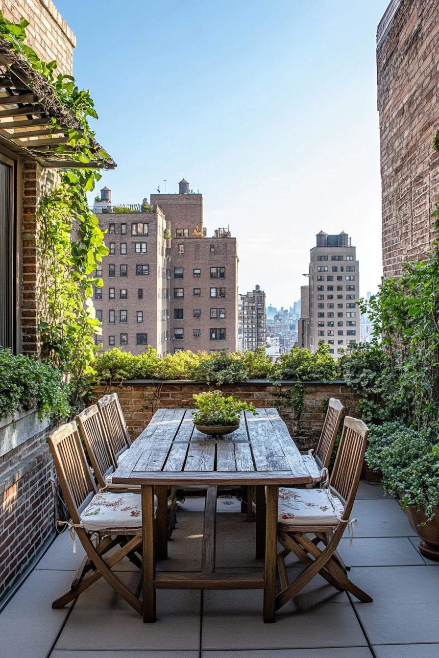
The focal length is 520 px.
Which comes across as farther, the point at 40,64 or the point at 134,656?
the point at 40,64

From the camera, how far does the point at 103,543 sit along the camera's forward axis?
2.76 meters

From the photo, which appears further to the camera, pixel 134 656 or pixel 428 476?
pixel 428 476

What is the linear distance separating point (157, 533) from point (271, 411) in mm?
1403

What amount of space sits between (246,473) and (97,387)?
284 cm

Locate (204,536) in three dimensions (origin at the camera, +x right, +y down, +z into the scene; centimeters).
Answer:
(-8, 118, 296)

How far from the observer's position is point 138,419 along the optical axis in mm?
5117

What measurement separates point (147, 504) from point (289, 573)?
1.12 m

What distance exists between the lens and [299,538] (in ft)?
8.90

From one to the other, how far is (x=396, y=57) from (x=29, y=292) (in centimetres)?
373

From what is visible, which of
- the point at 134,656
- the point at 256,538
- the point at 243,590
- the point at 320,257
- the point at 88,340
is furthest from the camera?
the point at 320,257

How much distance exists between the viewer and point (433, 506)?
3.16 m

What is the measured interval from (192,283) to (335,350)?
30.3 m

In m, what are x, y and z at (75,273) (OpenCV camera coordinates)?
(-1.18, -0.45, 4.29)

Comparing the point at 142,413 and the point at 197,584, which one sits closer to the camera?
the point at 197,584

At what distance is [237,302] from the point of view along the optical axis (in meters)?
37.0

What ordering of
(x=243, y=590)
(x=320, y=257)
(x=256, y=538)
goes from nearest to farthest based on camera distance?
(x=243, y=590), (x=256, y=538), (x=320, y=257)

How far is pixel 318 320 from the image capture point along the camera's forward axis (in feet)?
46.4

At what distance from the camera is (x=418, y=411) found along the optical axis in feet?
12.8

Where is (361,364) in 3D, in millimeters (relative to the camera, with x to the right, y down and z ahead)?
(1329, 328, 4898)

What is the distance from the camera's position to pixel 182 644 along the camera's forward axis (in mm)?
2369

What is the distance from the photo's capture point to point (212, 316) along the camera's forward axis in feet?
121

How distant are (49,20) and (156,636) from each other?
431 cm
